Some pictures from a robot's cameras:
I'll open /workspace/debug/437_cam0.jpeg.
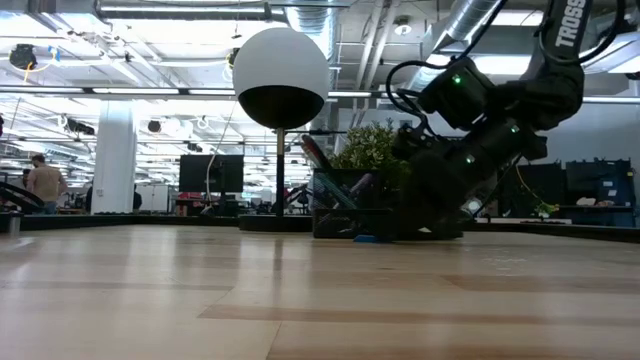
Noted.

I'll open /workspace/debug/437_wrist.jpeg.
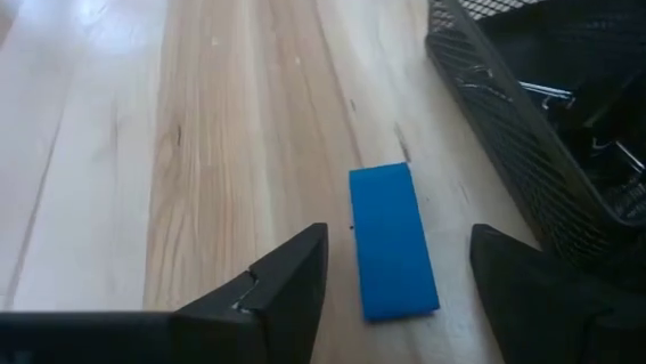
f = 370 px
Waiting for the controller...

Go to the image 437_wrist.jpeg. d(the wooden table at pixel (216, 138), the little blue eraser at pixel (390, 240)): 7.9 cm
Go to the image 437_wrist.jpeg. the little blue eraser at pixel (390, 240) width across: 2.0 cm
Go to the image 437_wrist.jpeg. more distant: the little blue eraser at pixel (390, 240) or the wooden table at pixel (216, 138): the wooden table
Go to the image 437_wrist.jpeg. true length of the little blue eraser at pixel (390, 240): 4.6 cm
